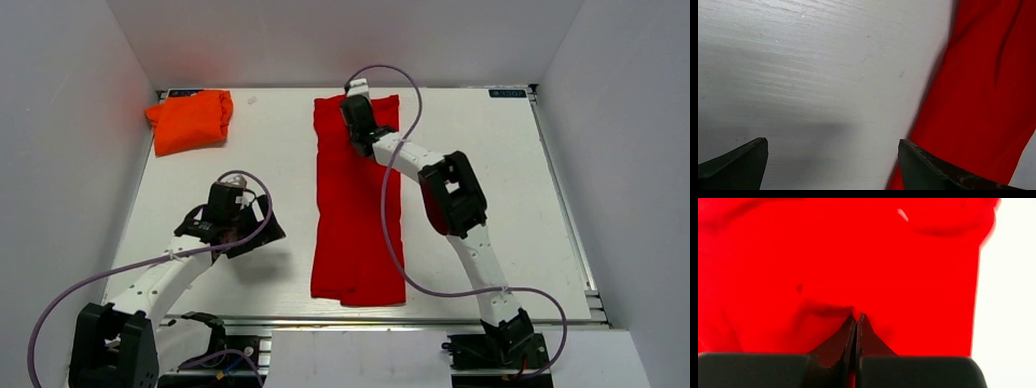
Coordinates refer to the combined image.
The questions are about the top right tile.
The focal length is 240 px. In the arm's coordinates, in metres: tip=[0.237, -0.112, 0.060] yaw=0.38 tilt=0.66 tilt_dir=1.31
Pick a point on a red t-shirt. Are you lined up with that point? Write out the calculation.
Red t-shirt: pixel (976, 92)
Where the gripper would land if lowered straight down: (808, 118)
Offset right in the picture: about 0.175 m
Offset up in the picture: about 0.007 m
Picture right, in the arm's axes = (cos(yaw), sin(yaw)) = (cos(0.38), sin(0.38)) = (0.929, 0.371)
Picture up, in the arm's axes = (-sin(yaw), cos(yaw)) = (-0.371, 0.929)
Move = offset right * picture right + offset up * picture up = 0.175 * (0.929, 0.371) + 0.007 * (-0.371, 0.929) = (0.160, 0.071) m
New position = tip + move = (0.237, -0.112) + (0.160, 0.071) = (0.397, -0.041) m
Length of the move = sqrt(0.160^2 + 0.071^2) = 0.175 m
Lined up (within 0.02 m)? 0.175 >= 0.02, so no
